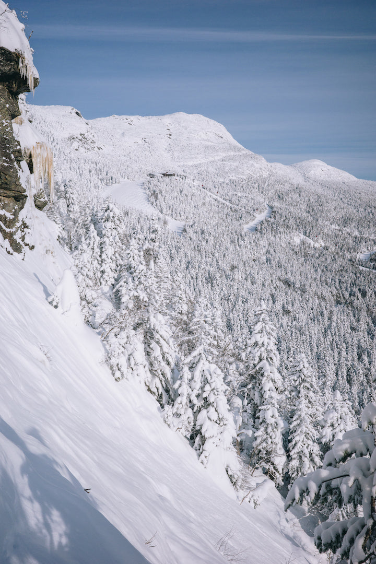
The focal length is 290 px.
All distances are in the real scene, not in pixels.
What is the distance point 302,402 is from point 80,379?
1790cm

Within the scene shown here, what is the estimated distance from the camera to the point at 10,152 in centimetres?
1448

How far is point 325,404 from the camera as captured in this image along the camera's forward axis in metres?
43.2

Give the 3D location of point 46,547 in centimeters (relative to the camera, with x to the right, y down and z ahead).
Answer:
(-127, 239, 260)

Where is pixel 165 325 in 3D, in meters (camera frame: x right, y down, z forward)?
(-1.50, 2.84, 19.03)

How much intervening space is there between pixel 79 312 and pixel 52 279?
4631 mm

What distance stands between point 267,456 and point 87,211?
128 ft

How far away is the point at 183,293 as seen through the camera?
33.7 m

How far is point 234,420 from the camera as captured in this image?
945 inches

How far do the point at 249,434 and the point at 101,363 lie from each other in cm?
1331

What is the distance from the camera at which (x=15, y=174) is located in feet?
49.0

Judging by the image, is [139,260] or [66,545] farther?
[139,260]

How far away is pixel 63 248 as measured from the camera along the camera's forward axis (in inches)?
1070

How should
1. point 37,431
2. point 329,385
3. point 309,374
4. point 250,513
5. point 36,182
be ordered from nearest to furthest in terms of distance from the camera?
point 37,431 < point 250,513 < point 36,182 < point 309,374 < point 329,385

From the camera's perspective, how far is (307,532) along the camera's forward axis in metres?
16.8

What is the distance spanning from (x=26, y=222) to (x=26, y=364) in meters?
12.3

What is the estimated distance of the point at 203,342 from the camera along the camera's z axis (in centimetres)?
1647

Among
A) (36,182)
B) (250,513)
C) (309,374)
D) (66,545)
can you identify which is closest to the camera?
(66,545)

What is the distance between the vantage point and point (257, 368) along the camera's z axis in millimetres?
19188

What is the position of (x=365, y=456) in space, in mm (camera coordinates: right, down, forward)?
(2294, 2247, 3719)

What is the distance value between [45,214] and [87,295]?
779 cm

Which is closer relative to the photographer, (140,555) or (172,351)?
(140,555)

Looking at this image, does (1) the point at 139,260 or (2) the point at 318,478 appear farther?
(1) the point at 139,260
